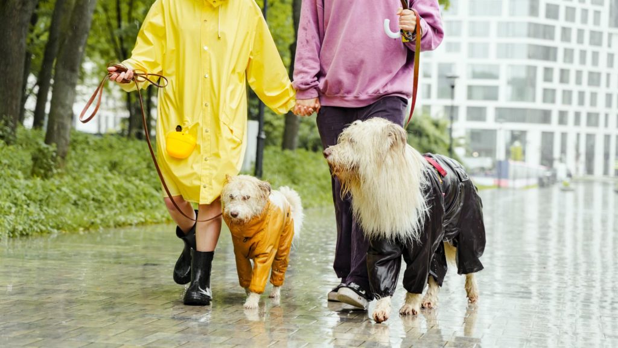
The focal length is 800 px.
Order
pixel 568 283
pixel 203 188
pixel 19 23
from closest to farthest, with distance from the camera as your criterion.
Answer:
pixel 203 188 < pixel 568 283 < pixel 19 23

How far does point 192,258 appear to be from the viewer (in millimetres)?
5773

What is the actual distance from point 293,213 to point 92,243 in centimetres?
402

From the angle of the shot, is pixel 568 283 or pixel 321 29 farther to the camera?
pixel 568 283

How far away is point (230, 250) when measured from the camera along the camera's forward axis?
9.30m

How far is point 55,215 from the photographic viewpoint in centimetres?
1087

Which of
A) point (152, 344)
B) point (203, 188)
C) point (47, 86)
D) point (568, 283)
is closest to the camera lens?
point (152, 344)

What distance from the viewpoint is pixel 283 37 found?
2802 cm

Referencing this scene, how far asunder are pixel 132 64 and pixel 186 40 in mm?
414

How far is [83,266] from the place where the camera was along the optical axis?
743 cm

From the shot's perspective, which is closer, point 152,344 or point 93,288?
point 152,344

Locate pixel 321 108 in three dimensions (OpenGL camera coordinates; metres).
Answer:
(0.10, 0.48, -5.88)

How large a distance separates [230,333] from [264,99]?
206 centimetres

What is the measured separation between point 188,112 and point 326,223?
8.98 metres

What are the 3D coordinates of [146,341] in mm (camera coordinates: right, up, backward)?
(-870, -896, -4297)

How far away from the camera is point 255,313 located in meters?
5.27

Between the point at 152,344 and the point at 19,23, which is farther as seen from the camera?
the point at 19,23

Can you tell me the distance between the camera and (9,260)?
24.9 feet

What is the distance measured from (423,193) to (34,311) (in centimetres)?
258

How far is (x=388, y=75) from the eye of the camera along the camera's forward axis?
5652mm

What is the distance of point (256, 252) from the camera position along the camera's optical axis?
5418 millimetres

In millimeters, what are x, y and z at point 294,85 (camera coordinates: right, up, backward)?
(-108, 645, -5855)

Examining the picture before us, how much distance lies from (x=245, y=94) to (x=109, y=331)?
208 centimetres
